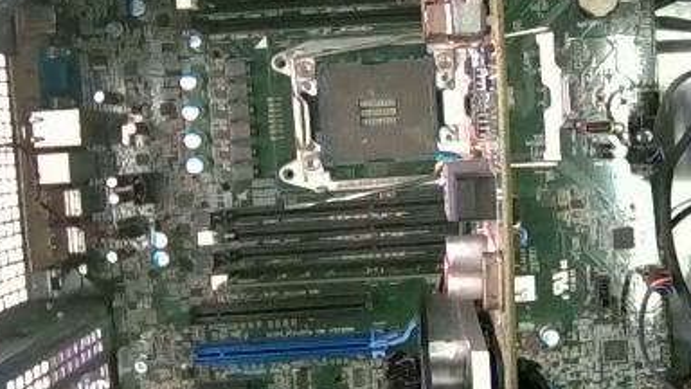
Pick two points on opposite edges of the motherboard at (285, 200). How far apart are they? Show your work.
Actual size ≈ 29.8 cm
Opposite edges: (39, 220), (646, 172)
Size in the image = √((646 - 39)² + (220 - 172)²) = 609 px
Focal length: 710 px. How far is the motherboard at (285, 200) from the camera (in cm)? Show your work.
Depth = focal length · actual size / size in the image = 710 · 29.8 / 609 = 34.7 cm
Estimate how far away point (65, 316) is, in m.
0.329
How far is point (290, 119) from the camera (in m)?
0.355
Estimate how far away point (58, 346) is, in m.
0.305
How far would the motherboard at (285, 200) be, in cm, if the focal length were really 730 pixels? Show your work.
Depth = focal length · actual size / size in the image = 730 · 29.8 / 609 = 35.7 cm
